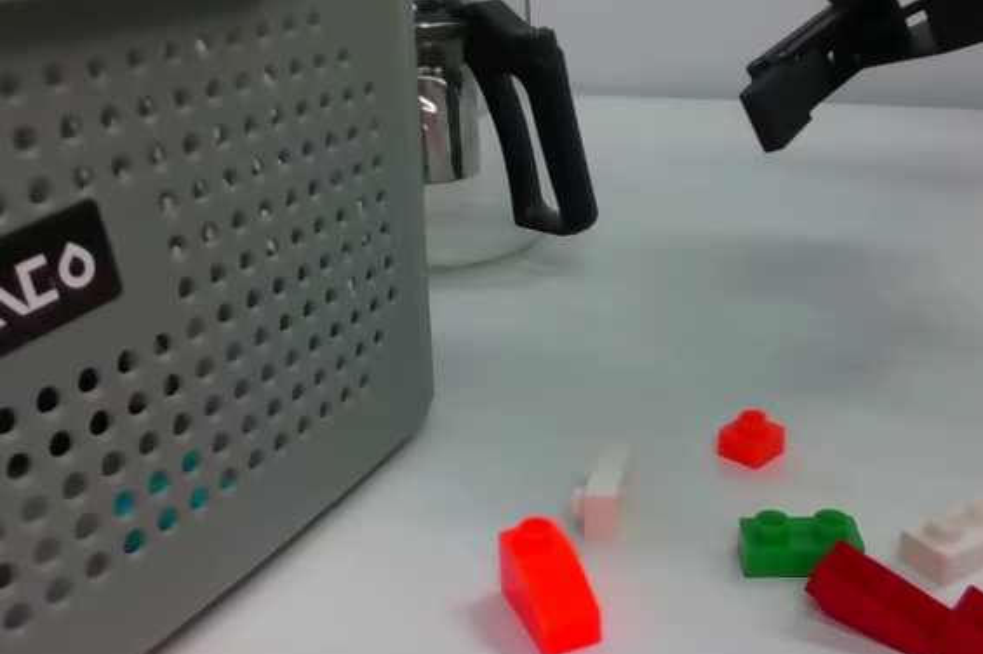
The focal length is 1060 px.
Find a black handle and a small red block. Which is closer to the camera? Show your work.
Black handle: at (505, 47), depth ≈ 46.8 cm
Small red block: at (752, 440), depth ≈ 34.1 cm
Compare the depths: 34.1 < 46.8
Closer to the camera: small red block
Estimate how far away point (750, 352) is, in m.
0.422
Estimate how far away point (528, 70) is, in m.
0.468
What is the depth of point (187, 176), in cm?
24.3
